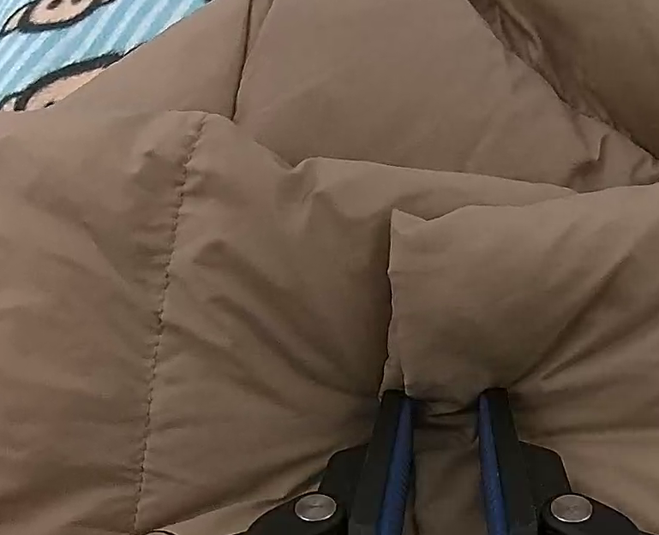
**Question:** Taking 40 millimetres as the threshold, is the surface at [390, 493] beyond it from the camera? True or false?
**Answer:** True

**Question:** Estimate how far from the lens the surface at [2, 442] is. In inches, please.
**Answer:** 4.0 inches

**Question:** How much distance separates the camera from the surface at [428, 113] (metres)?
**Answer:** 0.119 metres

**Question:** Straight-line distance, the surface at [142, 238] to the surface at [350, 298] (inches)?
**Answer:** 2.0 inches

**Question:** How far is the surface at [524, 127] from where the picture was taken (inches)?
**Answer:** 4.7 inches

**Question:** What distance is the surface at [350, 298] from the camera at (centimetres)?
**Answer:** 11.5 centimetres

